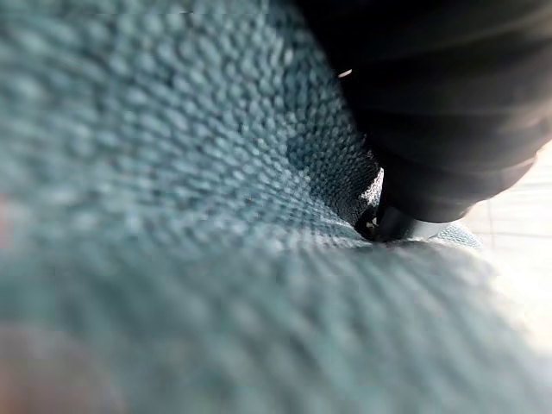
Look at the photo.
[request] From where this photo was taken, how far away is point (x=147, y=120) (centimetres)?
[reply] 7.6 centimetres
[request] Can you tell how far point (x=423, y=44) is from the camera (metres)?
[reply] 0.063 metres
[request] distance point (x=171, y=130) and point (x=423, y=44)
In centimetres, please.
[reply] 7.0 centimetres
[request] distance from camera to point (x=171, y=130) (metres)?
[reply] 0.081 metres
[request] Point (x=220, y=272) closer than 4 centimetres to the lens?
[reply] Nope
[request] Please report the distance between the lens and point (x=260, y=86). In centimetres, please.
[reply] 8.1 centimetres
